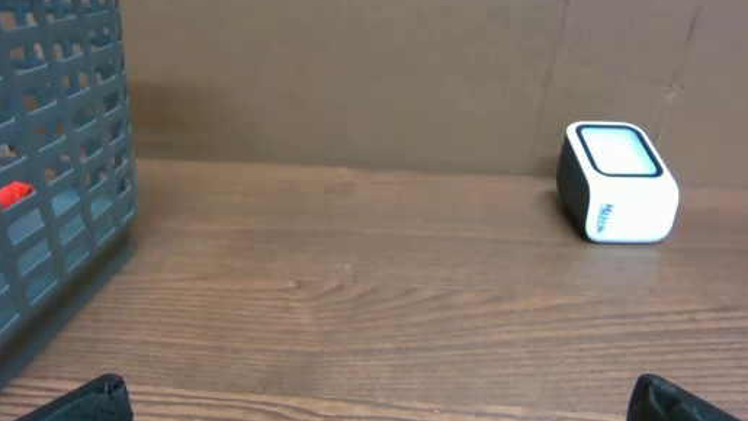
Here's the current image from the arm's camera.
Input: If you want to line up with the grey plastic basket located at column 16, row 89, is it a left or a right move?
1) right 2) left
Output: 2)
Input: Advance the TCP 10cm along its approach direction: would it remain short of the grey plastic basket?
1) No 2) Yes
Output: 2)
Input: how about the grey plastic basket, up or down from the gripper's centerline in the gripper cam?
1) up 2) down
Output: 1)
